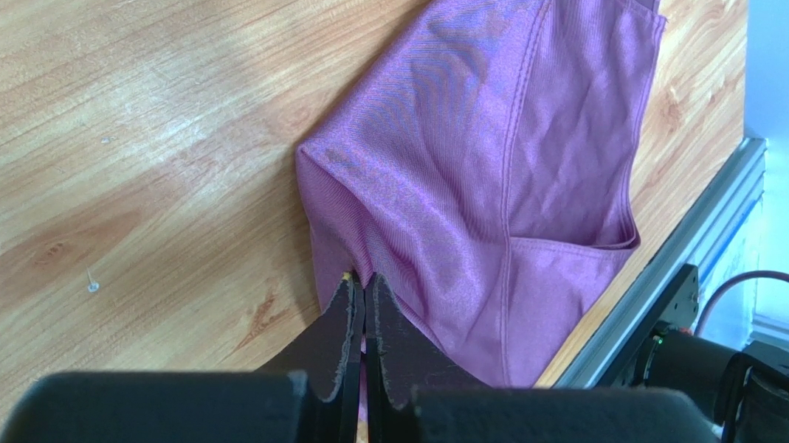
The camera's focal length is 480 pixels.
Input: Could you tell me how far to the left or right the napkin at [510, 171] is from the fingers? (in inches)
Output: right 3.0 in
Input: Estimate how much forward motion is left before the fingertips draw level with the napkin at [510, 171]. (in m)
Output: 0.102 m
